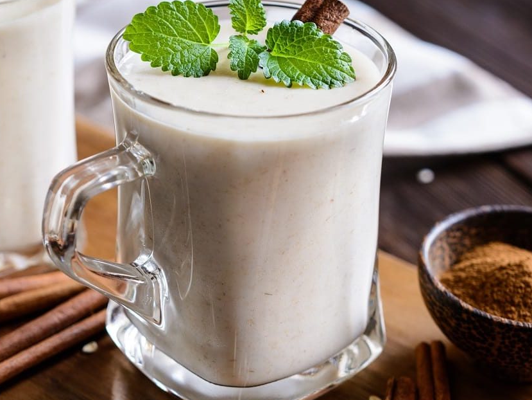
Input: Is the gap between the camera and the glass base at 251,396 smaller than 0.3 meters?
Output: Nope.
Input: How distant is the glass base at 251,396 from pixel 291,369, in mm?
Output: Around 13 millimeters, point to point.
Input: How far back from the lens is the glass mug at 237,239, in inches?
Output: It's 15 inches away.
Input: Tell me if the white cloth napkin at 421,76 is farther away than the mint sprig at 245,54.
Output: Yep.
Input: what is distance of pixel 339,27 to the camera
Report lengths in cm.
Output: It's 41 centimeters away.
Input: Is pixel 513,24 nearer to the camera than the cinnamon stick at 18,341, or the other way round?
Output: The nearer one is the cinnamon stick at 18,341.
